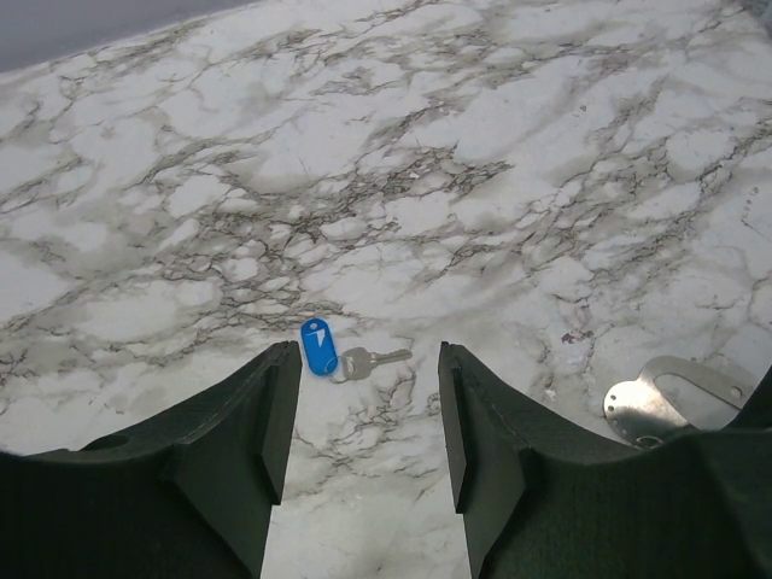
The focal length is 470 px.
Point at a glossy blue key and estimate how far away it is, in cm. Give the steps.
Pixel: (315, 332)
Opposite edges: (312, 318), (326, 375)
Size in the image = sqrt((326 - 312)^2 + (375 - 318)^2) = 59 px
Real size: about 4.7 cm
Depth = focal length * real size / size in the image = 470 * 4.7 / 59 = 37.4 cm
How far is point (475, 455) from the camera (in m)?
0.094
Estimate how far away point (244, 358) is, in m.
0.365
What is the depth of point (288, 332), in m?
0.372
